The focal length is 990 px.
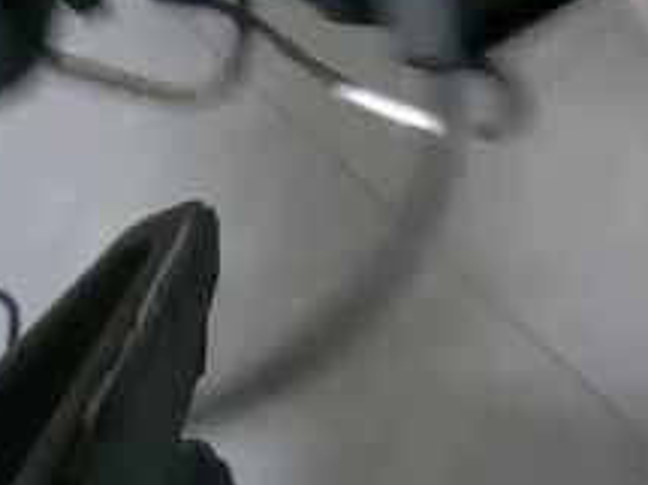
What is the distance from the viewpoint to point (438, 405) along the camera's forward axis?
0.720 metres

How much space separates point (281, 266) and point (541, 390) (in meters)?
0.228

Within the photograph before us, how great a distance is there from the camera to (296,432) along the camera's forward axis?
0.710m

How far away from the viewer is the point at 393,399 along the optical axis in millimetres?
709

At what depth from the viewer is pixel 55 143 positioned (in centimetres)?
57.4

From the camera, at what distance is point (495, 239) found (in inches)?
25.62

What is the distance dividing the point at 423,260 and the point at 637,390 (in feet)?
0.746

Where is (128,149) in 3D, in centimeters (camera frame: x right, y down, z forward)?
(-10.3, -5.1, 58.2)

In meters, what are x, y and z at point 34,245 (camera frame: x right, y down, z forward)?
(-0.158, 0.002, 0.606)

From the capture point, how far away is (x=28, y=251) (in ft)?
1.988

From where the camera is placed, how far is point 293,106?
58.2cm

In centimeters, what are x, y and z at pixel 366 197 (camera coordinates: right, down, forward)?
(2.9, -2.8, 62.0)

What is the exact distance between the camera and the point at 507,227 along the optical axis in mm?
648

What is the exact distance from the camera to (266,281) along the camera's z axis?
2.104ft
